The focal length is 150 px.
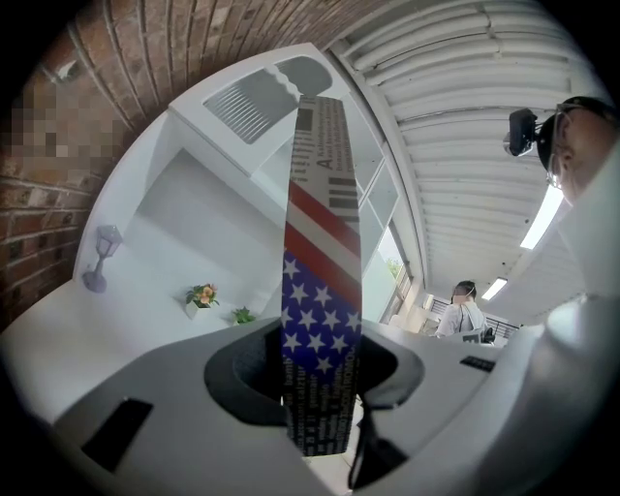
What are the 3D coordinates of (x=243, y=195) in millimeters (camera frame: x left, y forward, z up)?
(267, 527, 205)

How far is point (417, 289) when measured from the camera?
3.458m

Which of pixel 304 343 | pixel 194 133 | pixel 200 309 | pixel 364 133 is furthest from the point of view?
pixel 364 133

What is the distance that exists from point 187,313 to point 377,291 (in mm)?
2720

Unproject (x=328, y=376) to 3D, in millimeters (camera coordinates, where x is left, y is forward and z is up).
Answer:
(-10, 69, -76)

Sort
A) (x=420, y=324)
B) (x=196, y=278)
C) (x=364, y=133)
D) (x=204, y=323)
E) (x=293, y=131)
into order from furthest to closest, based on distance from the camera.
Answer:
(x=420, y=324) > (x=364, y=133) > (x=196, y=278) > (x=204, y=323) > (x=293, y=131)

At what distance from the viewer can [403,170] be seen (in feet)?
4.783

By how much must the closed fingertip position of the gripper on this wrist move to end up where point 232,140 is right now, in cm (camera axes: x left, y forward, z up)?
(20.5, 17.9, 31.7)

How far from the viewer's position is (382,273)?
98.20 inches

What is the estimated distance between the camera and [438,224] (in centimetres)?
203.5

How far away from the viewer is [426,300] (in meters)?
3.665

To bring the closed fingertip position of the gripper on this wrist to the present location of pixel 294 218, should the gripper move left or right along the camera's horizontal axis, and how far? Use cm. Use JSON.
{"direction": "left", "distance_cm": 1.8}

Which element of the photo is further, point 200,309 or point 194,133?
point 200,309

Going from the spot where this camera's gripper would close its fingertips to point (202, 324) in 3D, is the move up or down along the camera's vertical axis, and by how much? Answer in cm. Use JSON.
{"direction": "down", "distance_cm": 24.4}

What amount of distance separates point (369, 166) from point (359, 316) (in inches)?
34.14

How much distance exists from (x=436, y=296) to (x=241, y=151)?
5.443 metres

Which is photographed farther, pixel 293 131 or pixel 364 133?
pixel 364 133

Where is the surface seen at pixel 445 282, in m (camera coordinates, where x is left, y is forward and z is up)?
(-3.876, 3.314, -1.024)

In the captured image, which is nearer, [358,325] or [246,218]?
[358,325]

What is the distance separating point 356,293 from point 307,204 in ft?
0.193

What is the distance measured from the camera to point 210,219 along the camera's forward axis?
0.526m

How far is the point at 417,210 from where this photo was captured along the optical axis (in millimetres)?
1859

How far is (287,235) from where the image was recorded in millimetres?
83

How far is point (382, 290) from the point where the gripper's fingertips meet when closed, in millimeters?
2951

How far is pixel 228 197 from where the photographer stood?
549 mm

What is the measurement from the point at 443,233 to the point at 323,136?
313.5 cm
